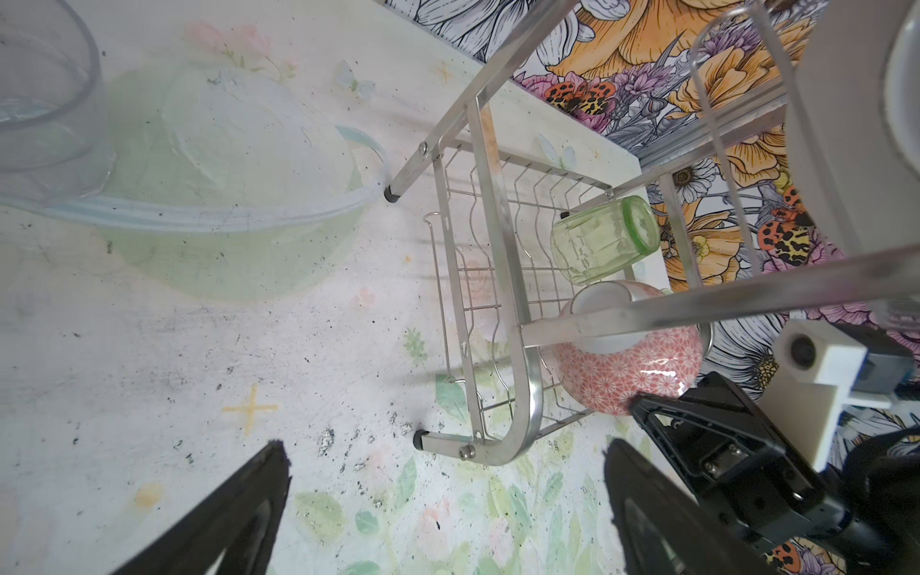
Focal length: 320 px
How far sideways must you move the gripper to be aligned with the pink patterned bowl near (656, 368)? Measure in mm. -> right by 153mm
Measured only along the gripper's pointing direction, how far away from the fingertips is the pink patterned bowl? Measure in mm. -> 118mm
